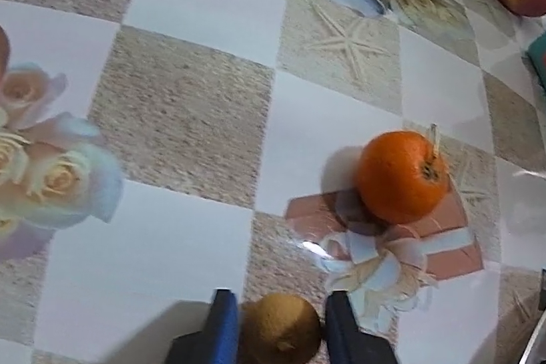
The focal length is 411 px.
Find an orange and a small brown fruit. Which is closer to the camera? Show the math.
Orange: pixel (399, 177), depth ≈ 14.0 cm
Small brown fruit: pixel (280, 340), depth ≈ 11.3 cm
Comparison: 11.3 < 14.0
Closer: small brown fruit
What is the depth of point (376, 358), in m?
0.087
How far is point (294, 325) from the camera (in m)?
0.115
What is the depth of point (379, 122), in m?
0.178
